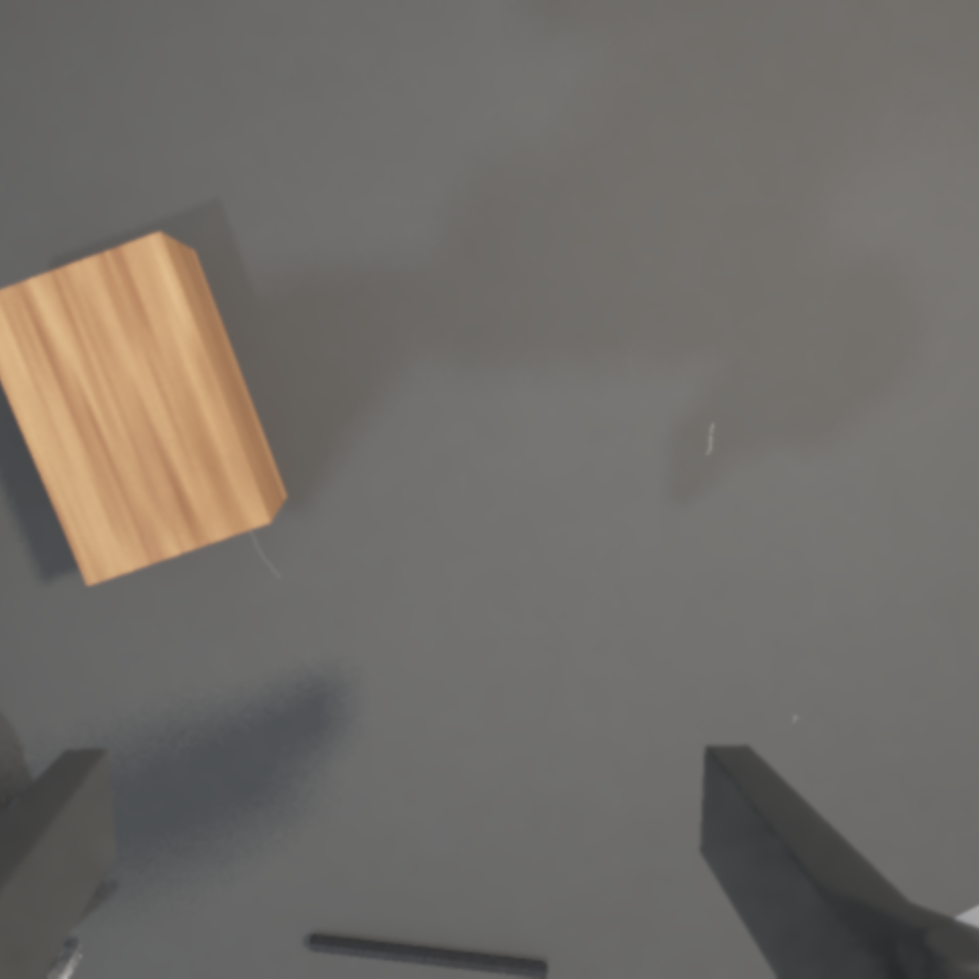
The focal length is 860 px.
Input: What planar move lines the claw up with the driver bit seen at (429, 957), no forward motion? A rough figure will do. Use a full sentence.
Output: Aligning the claw with the driver bit seen at (429, 957) in the tool frame takes 1 cm to the right and 10 cm down.
Input: the 3d offset from hand to the block seen at (131, 404) in hand frame
A rough figure will do. Use a full sentence.
Output: Relative to the jaws and in their own frame, the block seen at (131, 404) is 6 cm to the left, 5 cm up and 6 cm forward.
Input: If the end effector wanted to touch point (882, 64), how should it shift along each of its own axes? A rough figure will do. Use a full sentence.
Output: Seen from the gripper's frame, the fingertips reach point (882, 64) by moving 11 cm to the right, 13 cm up and 10 cm forward.
Input: To reach point (337, 441), how far do I go left or right, up or down, forward or back? A rough figure will do. Use a full sentence.
Output: Using the gripper's own axes, the move from the fingertips to point (337, 441) is 2 cm to the left, 4 cm up and 10 cm forward.
Input: After a 7 cm push forward along its pointing axis, is the end effector still shy of the driver bit seen at (429, 957)? Write 1 for yes and 0 for no.
Output: 1
Input: From the tips of the fingers, how far forward along the approach axis is point (514, 229)? A rough figure will do. Use a full sentence.
Output: Moving straight along its axis, the tool tip reaches the level of point (514, 229) after 10 cm.
